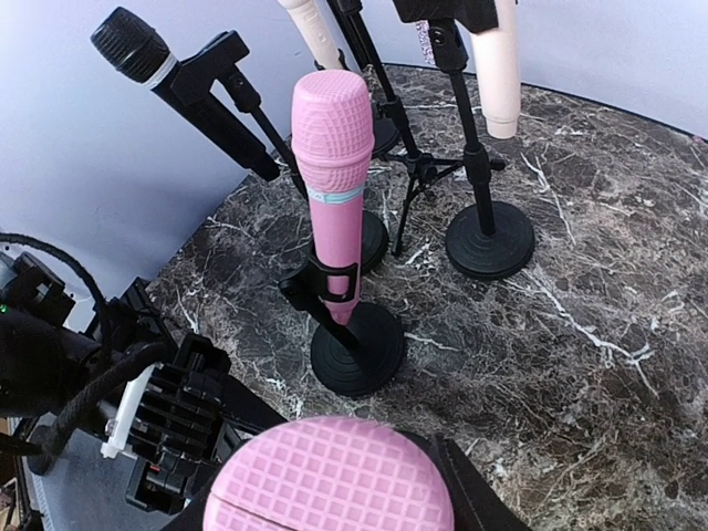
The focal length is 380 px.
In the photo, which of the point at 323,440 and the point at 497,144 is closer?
the point at 323,440

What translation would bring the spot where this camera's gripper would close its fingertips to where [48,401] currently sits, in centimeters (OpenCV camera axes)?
(-14.9, 1.6, 4.9)

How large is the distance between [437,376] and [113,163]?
62.8 centimetres

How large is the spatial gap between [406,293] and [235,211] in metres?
0.385

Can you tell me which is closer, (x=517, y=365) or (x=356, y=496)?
(x=356, y=496)

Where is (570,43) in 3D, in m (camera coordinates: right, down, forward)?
(0.355, -0.349, 0.450)

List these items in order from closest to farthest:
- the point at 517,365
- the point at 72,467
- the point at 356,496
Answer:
the point at 356,496 < the point at 517,365 < the point at 72,467

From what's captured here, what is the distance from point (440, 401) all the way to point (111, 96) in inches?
26.75

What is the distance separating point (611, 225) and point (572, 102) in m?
0.253

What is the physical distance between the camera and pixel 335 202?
218 mm

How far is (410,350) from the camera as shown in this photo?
403 mm

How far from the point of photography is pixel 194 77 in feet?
0.888

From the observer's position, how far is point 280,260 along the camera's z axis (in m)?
0.559

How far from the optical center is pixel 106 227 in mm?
618

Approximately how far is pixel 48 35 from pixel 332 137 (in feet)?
1.973

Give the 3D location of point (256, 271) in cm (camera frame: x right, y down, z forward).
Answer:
(-13.4, 0.8, 56.8)

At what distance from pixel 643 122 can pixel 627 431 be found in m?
0.447

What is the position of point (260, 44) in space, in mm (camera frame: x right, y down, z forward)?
(-169, -450, 669)

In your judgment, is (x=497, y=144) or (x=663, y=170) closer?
(x=663, y=170)

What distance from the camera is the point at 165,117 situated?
0.612 m

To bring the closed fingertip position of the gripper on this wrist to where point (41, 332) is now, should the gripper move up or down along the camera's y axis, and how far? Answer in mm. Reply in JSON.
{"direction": "up", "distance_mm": 19}

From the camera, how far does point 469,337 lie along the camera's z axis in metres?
0.383

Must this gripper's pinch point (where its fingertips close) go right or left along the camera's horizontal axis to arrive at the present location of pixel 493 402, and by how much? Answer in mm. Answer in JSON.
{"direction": "right", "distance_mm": 147}

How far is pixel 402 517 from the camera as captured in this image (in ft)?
0.198

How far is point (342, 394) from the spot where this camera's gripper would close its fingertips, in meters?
0.317

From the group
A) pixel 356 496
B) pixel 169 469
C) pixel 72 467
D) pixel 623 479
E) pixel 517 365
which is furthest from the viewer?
pixel 72 467

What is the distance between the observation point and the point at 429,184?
0.504 metres
